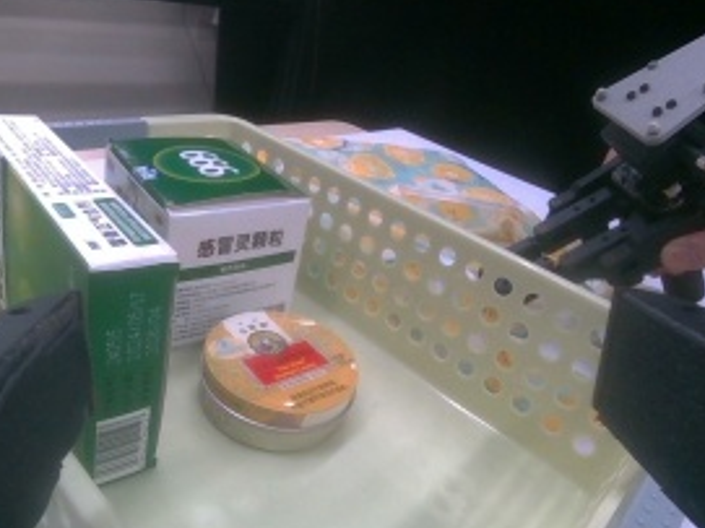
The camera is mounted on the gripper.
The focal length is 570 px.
Q1. What width must the gripper clear to close on the round tin at [279, 386]?
a. 12.2 cm
b. 6.5 cm
A1. b.

Q2. Please identify which of the tall box at [63, 240] and the round tin at [279, 386] is nearest the camera.
a. the round tin
b. the tall box
A2. b.

Q3. Guess how far the basket at [469, 485] is from the lens.
a. 11.5 cm
b. 5.5 cm
c. 2.6 cm
d. 24.1 cm
A3. d.

